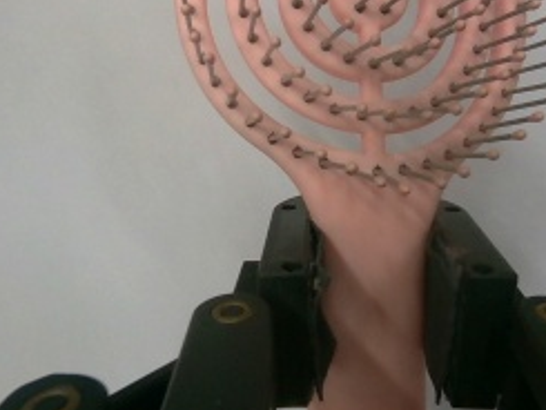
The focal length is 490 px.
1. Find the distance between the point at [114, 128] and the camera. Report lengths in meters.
0.192 m
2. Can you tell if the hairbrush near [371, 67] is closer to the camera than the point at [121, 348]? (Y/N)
Y
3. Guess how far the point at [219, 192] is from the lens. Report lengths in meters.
0.179 m
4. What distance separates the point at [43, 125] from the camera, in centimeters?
19.6 cm
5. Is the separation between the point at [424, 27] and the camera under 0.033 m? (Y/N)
N
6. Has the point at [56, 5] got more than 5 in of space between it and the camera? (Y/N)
Y
